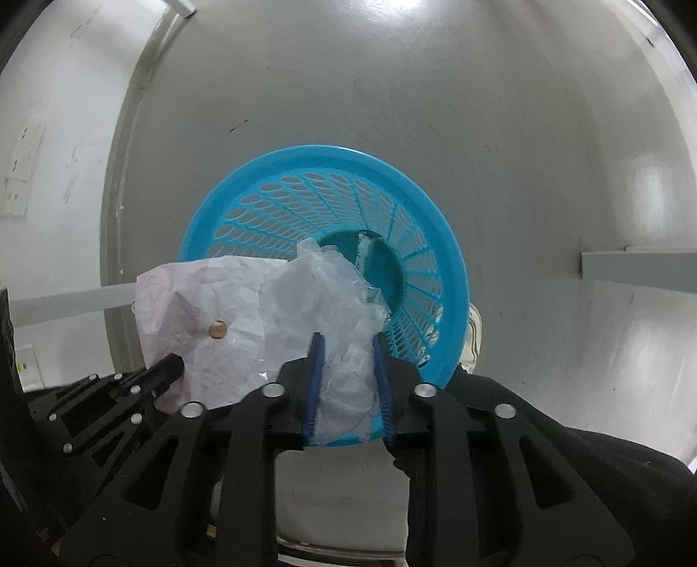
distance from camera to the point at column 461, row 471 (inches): 2.0
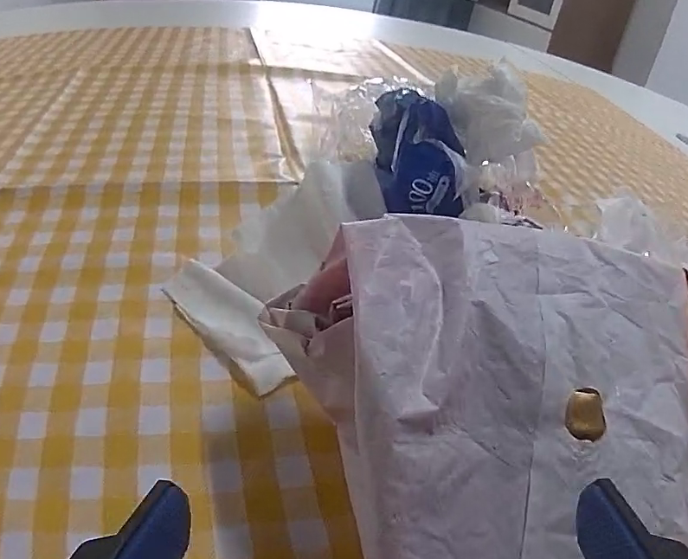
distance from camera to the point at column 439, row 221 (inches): 5.9
